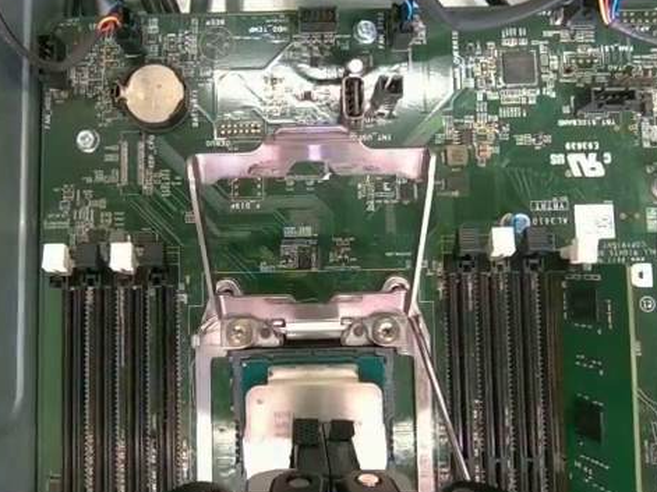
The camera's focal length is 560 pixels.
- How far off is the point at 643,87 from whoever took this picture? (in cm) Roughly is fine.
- 19cm
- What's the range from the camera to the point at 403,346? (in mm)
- 179mm
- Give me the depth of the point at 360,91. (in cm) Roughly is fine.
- 17cm
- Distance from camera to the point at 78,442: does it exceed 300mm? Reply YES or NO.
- NO
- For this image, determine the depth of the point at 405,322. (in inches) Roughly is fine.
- 7in
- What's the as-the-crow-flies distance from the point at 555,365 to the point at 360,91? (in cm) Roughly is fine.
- 11cm
